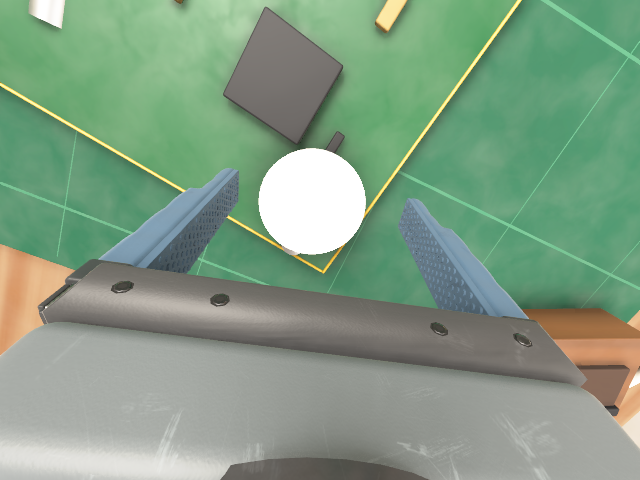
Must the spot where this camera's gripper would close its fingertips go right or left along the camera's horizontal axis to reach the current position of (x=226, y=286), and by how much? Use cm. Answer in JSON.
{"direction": "left", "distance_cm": 2.7}

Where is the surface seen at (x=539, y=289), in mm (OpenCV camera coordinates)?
(276, 62, 353)

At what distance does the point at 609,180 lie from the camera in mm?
308

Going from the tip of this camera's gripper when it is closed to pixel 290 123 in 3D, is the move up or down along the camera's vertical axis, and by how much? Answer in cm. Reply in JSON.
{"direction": "up", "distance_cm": 7.9}

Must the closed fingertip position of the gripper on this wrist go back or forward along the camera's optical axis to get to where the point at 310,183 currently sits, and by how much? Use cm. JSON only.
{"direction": "forward", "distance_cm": 5.0}

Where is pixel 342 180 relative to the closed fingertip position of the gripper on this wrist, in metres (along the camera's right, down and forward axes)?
(0.019, -0.024, 0.049)

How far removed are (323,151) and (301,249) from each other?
95 mm

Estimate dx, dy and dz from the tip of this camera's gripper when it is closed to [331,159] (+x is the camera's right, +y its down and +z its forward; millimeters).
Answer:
(9, -42, 43)

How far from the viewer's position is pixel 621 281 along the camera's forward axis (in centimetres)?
35.1

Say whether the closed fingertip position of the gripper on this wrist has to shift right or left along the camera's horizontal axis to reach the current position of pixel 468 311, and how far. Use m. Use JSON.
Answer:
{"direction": "right", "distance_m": 0.059}

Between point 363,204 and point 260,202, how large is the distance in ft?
0.32

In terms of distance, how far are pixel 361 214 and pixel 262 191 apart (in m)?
0.10

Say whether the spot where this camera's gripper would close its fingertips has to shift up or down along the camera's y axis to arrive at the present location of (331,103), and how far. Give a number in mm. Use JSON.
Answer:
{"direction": "up", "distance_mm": 101}

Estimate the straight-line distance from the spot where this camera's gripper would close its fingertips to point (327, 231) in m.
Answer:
0.07

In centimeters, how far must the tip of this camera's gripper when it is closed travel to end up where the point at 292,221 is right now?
6.9

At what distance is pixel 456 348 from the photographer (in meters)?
0.07

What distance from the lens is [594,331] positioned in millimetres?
319

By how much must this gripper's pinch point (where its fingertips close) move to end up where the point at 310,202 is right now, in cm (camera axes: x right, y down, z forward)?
(-1.0, -0.5, 5.6)

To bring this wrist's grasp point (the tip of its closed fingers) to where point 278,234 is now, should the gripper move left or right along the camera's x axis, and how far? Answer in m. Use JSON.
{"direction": "left", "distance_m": 0.042}

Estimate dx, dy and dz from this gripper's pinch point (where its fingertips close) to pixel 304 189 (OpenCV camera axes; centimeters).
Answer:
(-1.6, -1.7, 5.2)
